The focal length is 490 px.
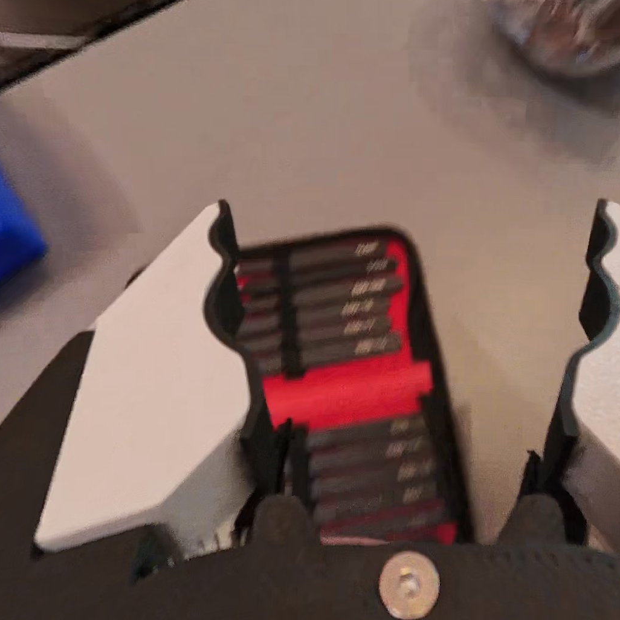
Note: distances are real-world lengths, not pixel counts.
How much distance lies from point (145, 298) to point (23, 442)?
31 millimetres

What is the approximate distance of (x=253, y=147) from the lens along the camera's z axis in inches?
12.94

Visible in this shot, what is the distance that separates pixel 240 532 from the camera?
0.326ft

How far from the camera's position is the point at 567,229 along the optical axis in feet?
0.881

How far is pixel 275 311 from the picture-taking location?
11.14 inches

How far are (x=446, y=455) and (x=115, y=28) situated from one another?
0.402 meters

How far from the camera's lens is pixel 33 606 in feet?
0.207

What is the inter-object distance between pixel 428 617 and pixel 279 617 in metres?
0.014

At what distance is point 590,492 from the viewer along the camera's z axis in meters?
0.065

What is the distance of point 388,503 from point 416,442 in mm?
30

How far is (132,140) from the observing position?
1.139 ft

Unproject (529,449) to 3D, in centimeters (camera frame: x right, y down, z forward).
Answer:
(11.3, 7.0, 24.0)

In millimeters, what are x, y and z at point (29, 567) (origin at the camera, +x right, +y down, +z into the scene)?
(-29, 28, 66)

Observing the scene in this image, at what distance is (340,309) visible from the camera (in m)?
0.274

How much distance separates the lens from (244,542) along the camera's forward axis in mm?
100

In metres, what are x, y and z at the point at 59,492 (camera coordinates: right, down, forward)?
(-0.030, 0.022, 0.073)
